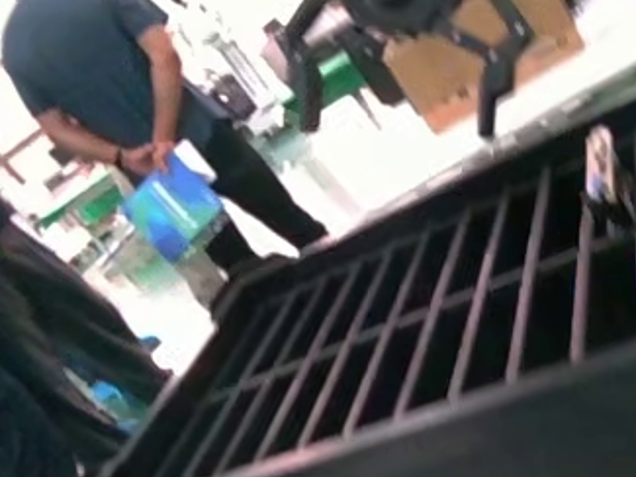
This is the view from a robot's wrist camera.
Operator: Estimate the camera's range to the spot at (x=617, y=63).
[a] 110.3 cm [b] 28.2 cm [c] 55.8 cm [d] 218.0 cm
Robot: a
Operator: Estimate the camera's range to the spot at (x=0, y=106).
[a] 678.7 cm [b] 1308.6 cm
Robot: a
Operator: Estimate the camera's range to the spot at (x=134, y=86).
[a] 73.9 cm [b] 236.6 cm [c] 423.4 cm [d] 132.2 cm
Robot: b
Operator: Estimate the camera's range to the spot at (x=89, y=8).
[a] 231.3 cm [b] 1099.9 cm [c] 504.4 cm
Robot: a
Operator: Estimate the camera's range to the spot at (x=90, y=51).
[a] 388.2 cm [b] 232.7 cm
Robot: b
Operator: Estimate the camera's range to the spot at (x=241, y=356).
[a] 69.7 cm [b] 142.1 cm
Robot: a
